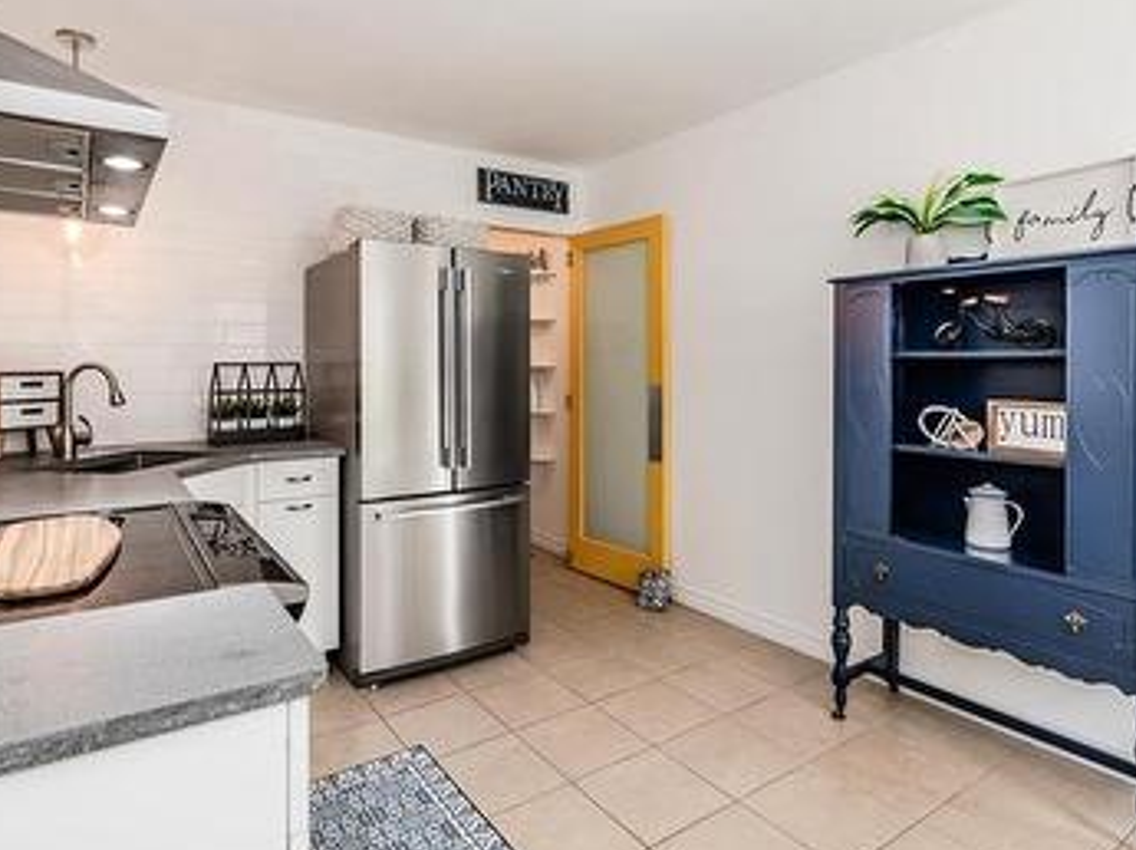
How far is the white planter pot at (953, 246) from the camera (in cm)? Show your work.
Edges: (904, 252), (990, 238)
Actual size ≈ 30.1 cm
Size in the image = √((990 − 904)² + (252 − 238)²) = 87 px
Focal length ≈ 710 px
Depth = focal length × actual size ÷ size in the image = 710 × 30.1 ÷ 87 = 245.6 cm
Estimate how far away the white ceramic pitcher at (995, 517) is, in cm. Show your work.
Edges: (992, 483), (992, 559)
Actual size ≈ 24.0 cm
Size in the image = 559 − 483 = 76 px
Depth = focal length × actual size ÷ size in the image = 710 × 24.0 ÷ 76 = 224.2 cm
